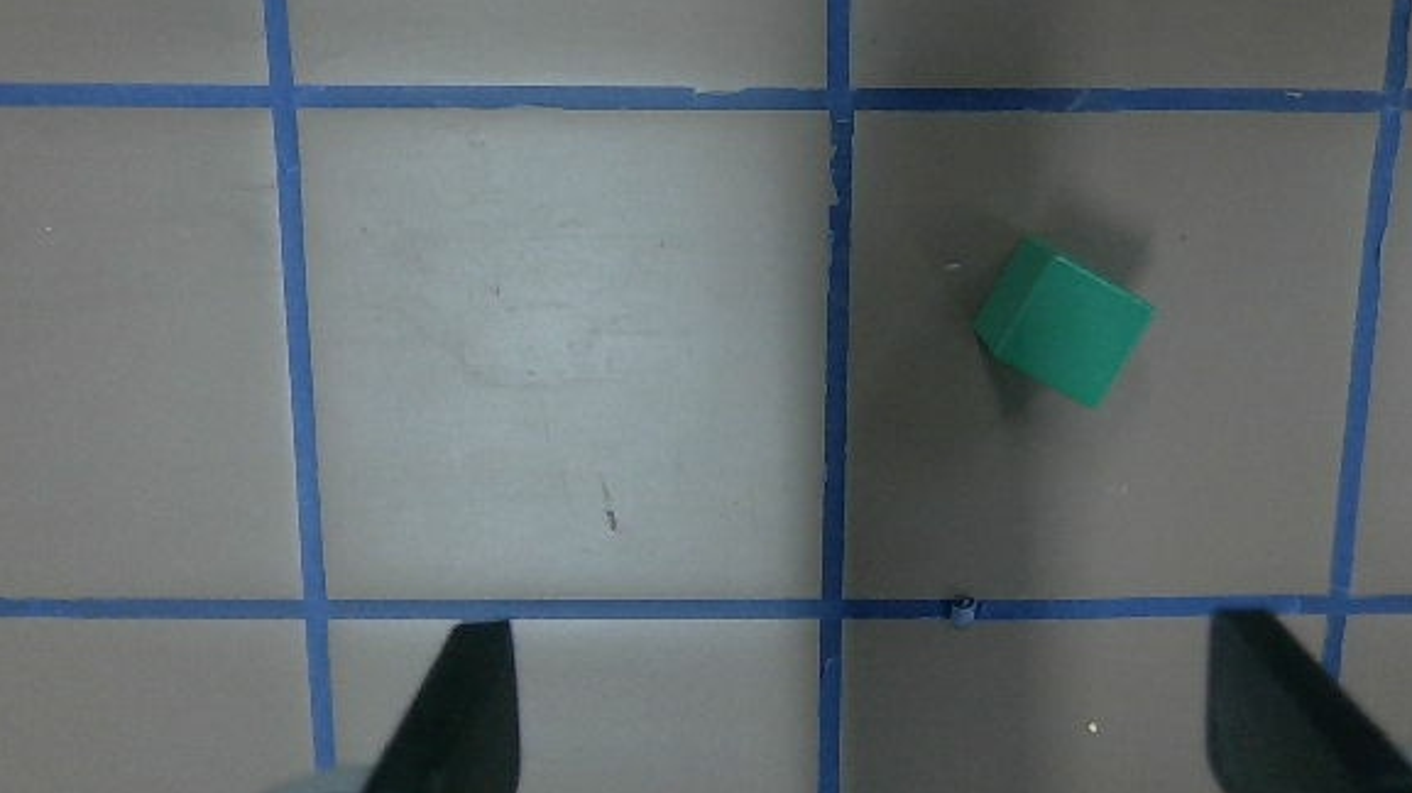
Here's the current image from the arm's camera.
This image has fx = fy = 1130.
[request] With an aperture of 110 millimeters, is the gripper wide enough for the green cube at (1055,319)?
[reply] Yes
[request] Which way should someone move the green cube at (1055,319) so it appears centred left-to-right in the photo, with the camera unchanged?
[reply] Left
